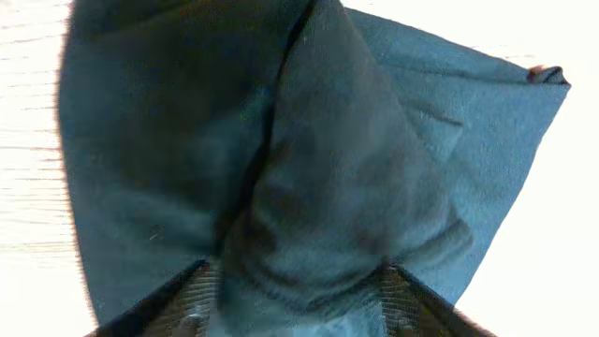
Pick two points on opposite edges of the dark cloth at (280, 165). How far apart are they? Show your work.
Actual size ≈ 24.1 cm
Edges: (65, 165), (530, 165)
Size in pixels = 530 - 65 = 465 px
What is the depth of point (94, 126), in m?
0.14
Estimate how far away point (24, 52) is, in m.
0.13
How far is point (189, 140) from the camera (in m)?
0.13
